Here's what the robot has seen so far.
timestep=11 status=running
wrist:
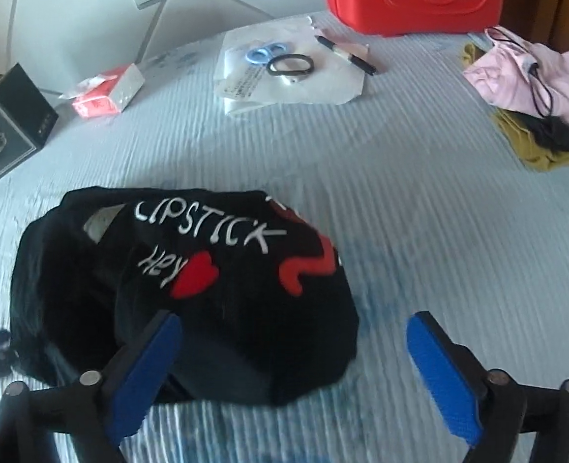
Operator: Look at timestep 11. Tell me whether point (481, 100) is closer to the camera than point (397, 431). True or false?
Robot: false
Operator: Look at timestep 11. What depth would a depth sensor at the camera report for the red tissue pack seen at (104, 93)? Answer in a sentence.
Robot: Its depth is about 38.4 cm.
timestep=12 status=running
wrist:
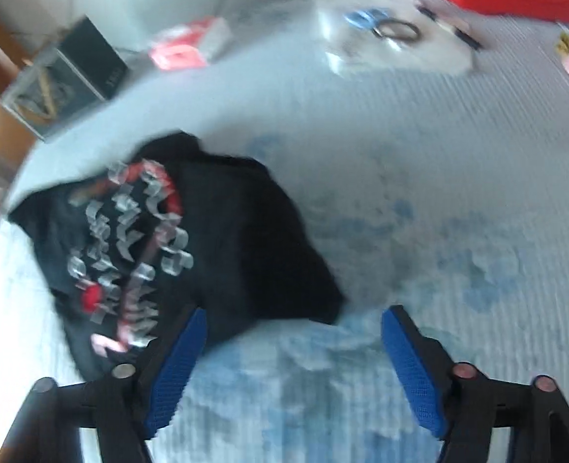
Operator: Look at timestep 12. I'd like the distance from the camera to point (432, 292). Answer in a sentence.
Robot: I'd say 19.5 cm.
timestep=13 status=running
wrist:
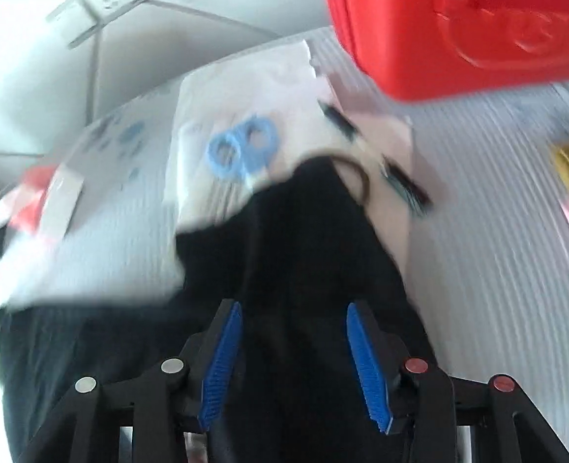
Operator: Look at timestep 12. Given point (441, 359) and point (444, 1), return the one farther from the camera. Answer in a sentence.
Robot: Point (444, 1), it's more distant.
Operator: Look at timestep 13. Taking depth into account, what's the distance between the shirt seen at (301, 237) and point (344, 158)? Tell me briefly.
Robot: Somewhere around 7.0 cm.
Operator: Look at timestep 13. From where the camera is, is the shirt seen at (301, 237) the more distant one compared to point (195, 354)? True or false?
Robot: true
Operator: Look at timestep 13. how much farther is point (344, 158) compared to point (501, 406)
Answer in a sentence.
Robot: Point (344, 158) is 16.3 cm farther back.
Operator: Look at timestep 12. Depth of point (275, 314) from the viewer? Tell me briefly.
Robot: Looks like 20.1 cm.
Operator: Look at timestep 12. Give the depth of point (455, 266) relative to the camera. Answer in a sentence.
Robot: I'd estimate 19.6 cm.
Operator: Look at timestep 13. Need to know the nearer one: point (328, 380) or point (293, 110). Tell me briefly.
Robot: Point (328, 380), I think.
